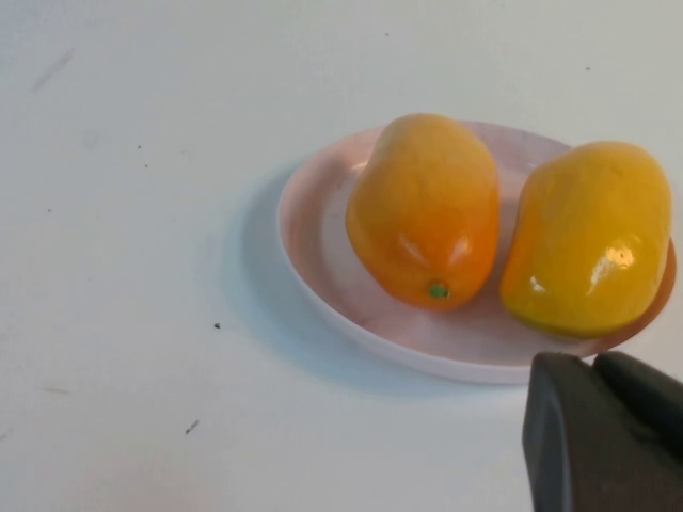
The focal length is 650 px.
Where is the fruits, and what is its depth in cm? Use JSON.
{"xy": [427, 208], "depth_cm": 25.6}
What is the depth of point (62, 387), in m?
0.258
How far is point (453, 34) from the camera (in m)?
0.532
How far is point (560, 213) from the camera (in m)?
0.267
